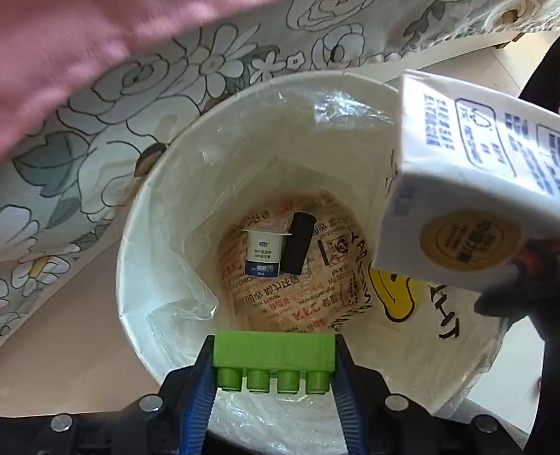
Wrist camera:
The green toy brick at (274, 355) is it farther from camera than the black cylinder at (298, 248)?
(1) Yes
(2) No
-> 2
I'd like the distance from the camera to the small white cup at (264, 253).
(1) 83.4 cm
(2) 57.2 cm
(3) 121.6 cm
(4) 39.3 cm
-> 4
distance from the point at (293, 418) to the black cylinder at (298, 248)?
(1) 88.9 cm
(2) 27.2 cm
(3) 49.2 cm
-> 2
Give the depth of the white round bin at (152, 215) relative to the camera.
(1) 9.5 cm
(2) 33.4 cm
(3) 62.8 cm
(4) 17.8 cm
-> 4
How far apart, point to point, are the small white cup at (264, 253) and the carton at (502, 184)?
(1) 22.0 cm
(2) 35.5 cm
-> 2
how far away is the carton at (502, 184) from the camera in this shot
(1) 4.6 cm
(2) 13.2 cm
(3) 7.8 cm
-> 1
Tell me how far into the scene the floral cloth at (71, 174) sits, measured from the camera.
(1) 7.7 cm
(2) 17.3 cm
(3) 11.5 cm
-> 3
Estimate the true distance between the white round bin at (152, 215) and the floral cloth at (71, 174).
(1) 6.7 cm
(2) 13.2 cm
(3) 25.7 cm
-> 1
